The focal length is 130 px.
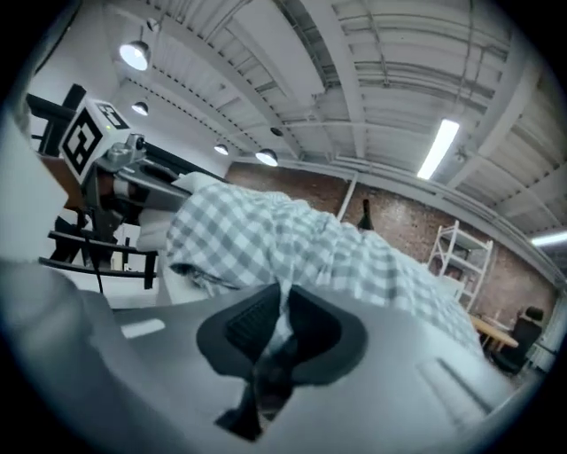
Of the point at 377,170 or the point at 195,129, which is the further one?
the point at 195,129

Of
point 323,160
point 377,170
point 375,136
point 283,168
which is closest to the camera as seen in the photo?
point 375,136

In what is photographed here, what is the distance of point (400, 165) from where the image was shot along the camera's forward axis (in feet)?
7.34

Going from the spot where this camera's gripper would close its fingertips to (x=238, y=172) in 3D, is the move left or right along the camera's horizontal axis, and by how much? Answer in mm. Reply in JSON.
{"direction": "left", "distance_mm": 2069}

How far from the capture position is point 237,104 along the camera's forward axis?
255.9 cm

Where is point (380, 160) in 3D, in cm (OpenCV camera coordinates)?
(210.7, -135.5, 248.3)

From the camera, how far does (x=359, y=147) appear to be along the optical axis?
2.17m

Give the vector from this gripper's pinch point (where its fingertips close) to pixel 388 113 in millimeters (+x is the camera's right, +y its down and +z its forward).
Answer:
(1539, -1668, 1268)

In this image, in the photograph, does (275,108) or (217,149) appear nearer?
(275,108)

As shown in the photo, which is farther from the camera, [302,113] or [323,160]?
[323,160]

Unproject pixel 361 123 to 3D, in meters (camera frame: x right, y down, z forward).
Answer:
(1.123, -1.443, 1.575)

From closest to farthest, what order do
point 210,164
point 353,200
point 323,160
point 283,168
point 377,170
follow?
point 377,170 < point 353,200 < point 323,160 < point 283,168 < point 210,164

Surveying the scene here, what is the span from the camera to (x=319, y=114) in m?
1.95

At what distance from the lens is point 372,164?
2.27m

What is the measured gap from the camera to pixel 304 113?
2247 mm

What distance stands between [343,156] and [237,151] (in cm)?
480.1

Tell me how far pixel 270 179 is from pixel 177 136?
3.86 meters

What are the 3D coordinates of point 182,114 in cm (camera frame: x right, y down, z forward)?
(-371.4, -379.5, 329.8)

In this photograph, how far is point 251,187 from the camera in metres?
4.77

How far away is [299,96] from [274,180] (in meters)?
2.82

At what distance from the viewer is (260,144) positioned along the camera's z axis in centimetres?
448.7

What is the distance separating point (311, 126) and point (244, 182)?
3.42m

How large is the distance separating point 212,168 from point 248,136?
2.22 metres

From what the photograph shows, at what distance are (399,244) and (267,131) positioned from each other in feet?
14.12

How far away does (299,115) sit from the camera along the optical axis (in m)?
2.37

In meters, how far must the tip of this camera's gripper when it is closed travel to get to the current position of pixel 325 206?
3.24
